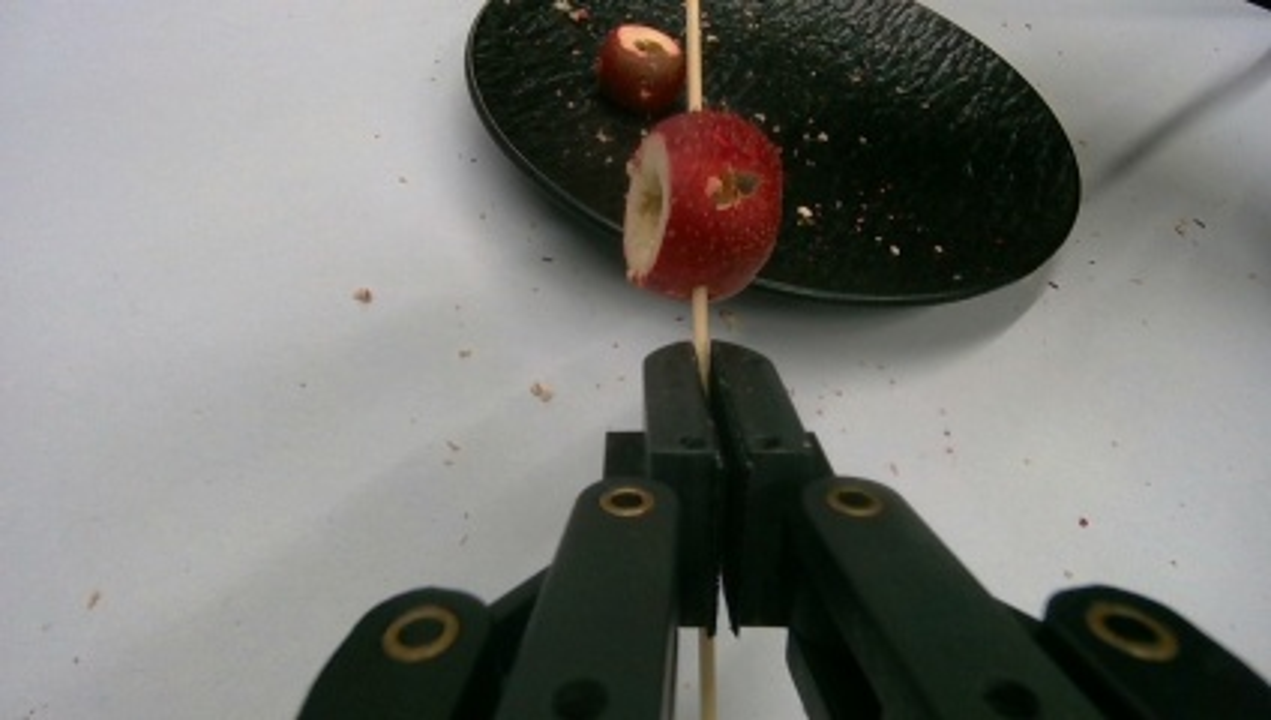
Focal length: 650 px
Operator: Before I do anything, I need to know how wide the small red fruit located at (702,169) is.
Options: 1 cm | 2 cm
Robot: 2 cm
Operator: Distance of the small red fruit located at (702,169) relative to the plate located at (933,178)?
Options: 8 cm | 17 cm
Robot: 17 cm
